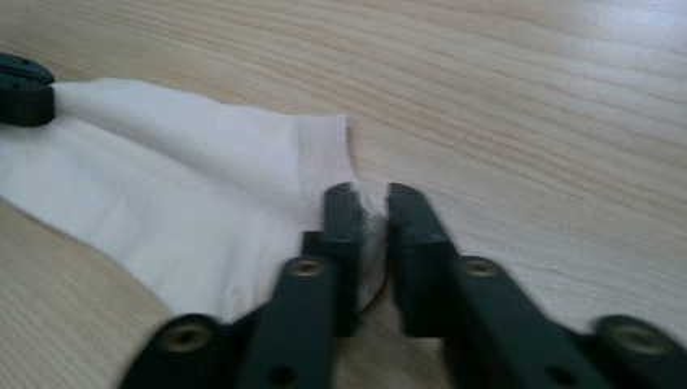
Compute the norm of the vector from the sock at (162, 203) to point (352, 258). In millimeters, please.
Answer:
The actual distance between the sock at (162, 203) and point (352, 258) is close to 81mm.
Please estimate how far point (569, 271) lies from point (391, 240). In millimeters, please.
Answer:
Going straight from point (569, 271) to point (391, 240) covers 56mm.
Looking at this photo, is point (391, 240) or point (101, 182) farther from where the picture was taken?
Answer:
When point (391, 240) and point (101, 182) are compared by camera distance, the farther is point (101, 182).
Checking: how far is the sock at (162, 203) from my camera right now? In millimeters, please.
Answer:
The z-distance from the camera to the sock at (162, 203) is 123mm.
How far does point (287, 104) lie from the point of view of this shot? In millimeters, please.
Answer:
In camera coordinates, point (287, 104) has a depth of 148mm.
what depth is point (237, 109) at
In millimeters, please.
Answer:
In camera coordinates, point (237, 109) has a depth of 148mm.
Please report the distance between the lens and point (569, 271). In millimeters, please.
Answer:
In this image, the depth of point (569, 271) is roughly 100mm.
